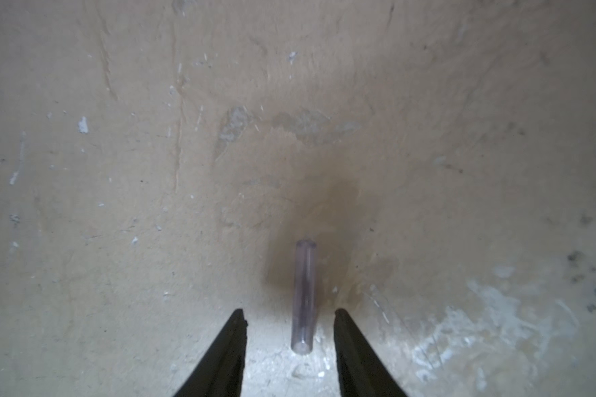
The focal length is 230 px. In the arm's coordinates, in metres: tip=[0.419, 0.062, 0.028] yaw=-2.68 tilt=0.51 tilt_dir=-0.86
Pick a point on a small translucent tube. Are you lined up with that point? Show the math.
Small translucent tube: at (306, 247)
Where the gripper would land: (294, 305)
Gap right in the image ≈ 0.007 m
Gap up in the image ≈ 0.027 m
Image right, in the arm's axes = (cos(yaw), sin(yaw)) = (cos(-2.68), sin(-2.68)) = (-0.895, -0.445)
Image up, in the arm's axes = (-sin(yaw), cos(yaw)) = (0.445, -0.895)
Move = gap right × image right + gap up × image up = 0.007 × (-0.895, -0.445) + 0.027 × (0.445, -0.895) = (0.006, -0.027) m
New position = tip + move = (0.419, 0.062) + (0.006, -0.027) = (0.425, 0.035) m
Length of the move = √(0.006² + (-0.027)²) = 0.028 m
Lined up (within 0.02 m)? 0.028 ≥ 0.02, so no
